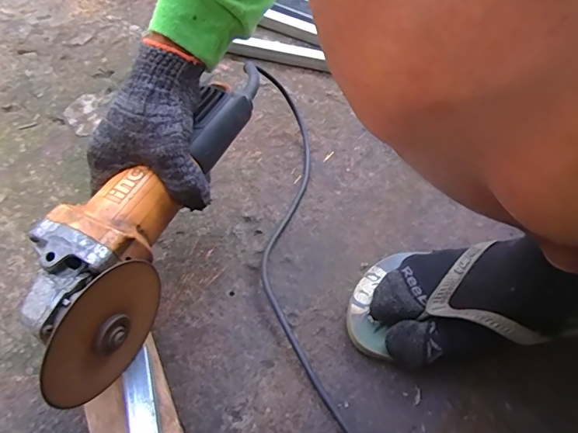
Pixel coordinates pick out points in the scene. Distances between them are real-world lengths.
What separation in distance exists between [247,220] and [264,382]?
17.2 cm

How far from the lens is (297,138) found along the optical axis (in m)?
0.56

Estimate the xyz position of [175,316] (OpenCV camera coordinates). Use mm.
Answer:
(-104, 91, 402)

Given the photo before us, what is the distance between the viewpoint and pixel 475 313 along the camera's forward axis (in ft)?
1.19

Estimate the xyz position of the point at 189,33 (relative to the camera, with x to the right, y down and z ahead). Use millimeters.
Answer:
(-75, -138, 333)

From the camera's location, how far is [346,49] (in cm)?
12.6

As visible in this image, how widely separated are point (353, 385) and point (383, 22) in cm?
32.9

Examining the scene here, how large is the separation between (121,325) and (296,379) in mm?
156

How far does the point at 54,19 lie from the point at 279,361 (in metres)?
0.64

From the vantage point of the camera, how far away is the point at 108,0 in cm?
72.9

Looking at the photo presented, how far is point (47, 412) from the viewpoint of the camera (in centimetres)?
34.5

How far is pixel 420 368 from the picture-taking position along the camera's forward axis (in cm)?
36.5

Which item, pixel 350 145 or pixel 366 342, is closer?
pixel 366 342

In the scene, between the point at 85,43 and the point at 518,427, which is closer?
the point at 518,427

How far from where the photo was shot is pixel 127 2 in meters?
0.72

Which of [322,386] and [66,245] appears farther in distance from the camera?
[322,386]

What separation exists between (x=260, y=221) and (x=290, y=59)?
0.29 m

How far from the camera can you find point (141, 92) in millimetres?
328

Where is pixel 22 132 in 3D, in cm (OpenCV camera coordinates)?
(-32.2, -10.2, 53.2)

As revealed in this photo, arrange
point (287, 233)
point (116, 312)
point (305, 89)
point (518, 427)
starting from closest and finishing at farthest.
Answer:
point (116, 312) → point (518, 427) → point (287, 233) → point (305, 89)

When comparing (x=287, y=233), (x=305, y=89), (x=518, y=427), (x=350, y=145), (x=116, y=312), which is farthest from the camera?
(x=305, y=89)

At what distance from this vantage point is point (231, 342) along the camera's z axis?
0.39 m

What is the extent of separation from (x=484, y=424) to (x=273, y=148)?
361 millimetres
